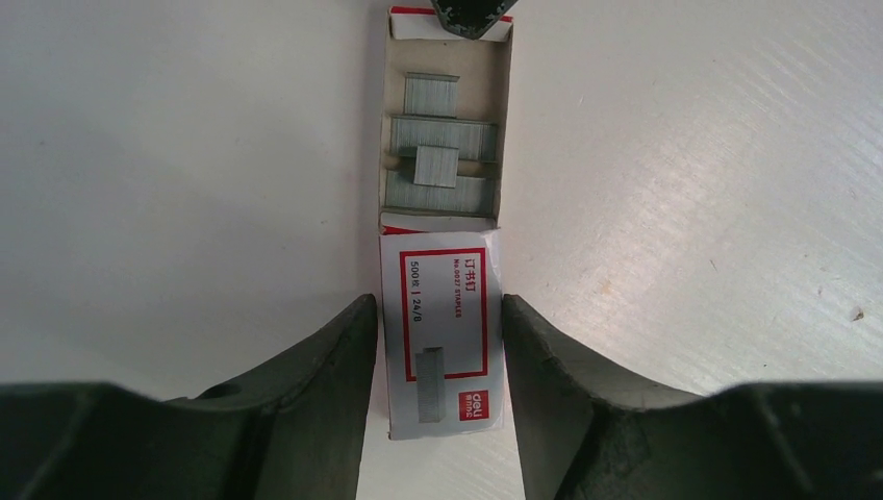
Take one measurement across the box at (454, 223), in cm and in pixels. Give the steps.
Actual size: about 3.8 cm
Edges: (379, 222), (496, 225)
Apparent size = sqrt((496 - 379)^2 + (225 - 222)^2) = 117 px
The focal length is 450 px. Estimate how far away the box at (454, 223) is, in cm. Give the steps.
Distance = focal length * actual size / apparent size = 450 * 3.8 / 117 = 14.6 cm
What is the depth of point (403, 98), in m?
0.145
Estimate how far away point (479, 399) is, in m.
0.147
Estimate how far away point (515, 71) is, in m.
0.146
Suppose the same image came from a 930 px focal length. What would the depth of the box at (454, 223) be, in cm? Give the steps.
Distance = focal length * actual size / apparent size = 930 * 3.8 / 117 = 30.2 cm
